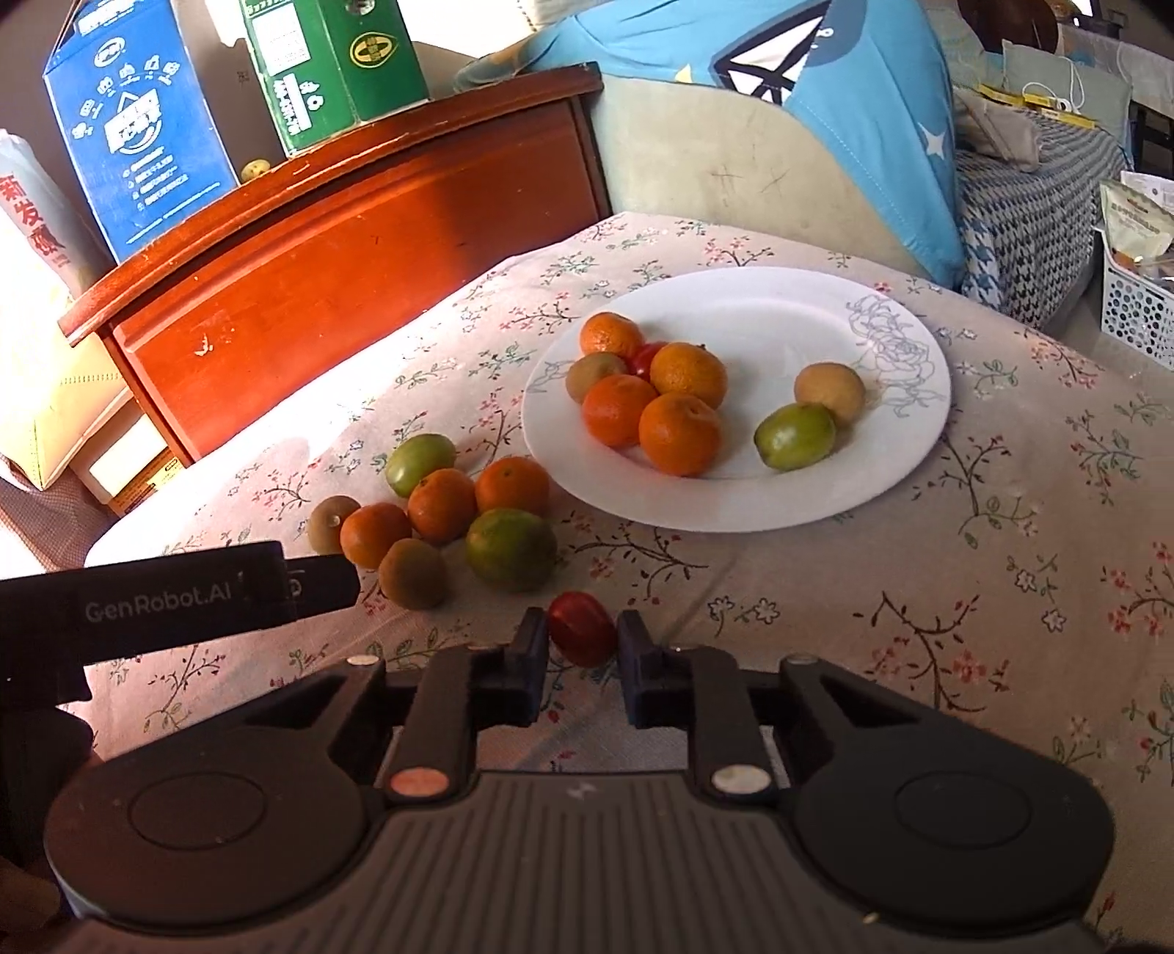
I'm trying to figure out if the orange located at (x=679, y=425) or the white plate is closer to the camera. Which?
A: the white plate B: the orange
B

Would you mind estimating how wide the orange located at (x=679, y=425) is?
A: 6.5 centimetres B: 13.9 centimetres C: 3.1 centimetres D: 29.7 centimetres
C

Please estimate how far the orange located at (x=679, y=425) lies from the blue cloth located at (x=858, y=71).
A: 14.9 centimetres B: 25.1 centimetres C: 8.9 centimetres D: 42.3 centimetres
B

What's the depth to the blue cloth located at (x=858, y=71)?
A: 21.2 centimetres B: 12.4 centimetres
A

